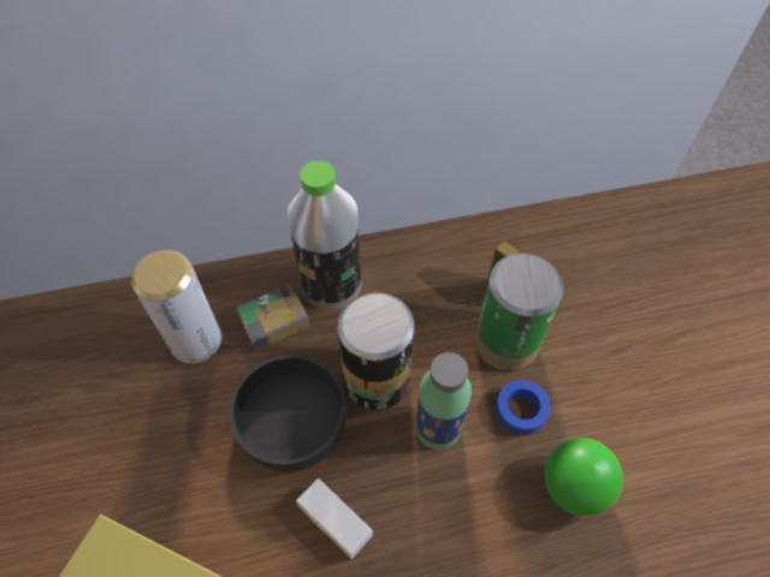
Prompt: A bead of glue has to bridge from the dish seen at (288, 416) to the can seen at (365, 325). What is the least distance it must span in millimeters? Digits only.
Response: 6

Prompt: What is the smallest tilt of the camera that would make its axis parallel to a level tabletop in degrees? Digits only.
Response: 58

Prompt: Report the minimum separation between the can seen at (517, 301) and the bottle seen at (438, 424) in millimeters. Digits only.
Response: 63

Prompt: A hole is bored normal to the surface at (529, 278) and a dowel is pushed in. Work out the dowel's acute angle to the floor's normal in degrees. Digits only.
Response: 0

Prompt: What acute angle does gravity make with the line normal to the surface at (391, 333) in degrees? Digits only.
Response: 0

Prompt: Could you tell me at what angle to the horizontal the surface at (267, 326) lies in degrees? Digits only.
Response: 1

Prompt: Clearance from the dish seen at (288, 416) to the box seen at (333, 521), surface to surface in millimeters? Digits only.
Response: 16

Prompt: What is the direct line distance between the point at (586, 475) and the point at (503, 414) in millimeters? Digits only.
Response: 103

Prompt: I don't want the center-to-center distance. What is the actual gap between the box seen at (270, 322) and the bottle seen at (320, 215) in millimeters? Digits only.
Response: 9

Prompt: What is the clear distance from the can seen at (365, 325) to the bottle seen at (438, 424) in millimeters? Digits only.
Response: 22

